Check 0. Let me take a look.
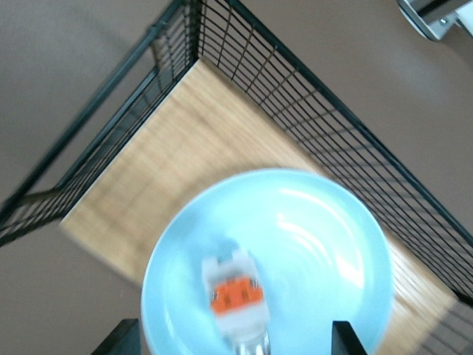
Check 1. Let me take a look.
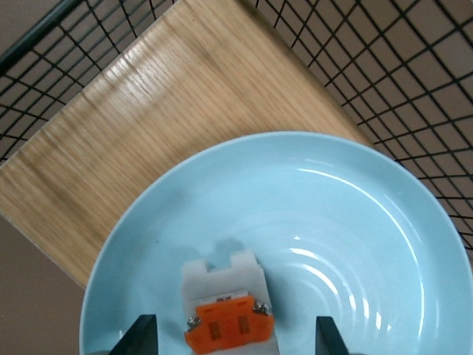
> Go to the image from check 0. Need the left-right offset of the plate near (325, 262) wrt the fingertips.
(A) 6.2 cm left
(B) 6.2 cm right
B
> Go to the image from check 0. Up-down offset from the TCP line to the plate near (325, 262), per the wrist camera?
1.5 cm up
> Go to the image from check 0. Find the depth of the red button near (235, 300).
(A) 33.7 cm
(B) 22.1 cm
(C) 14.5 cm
B
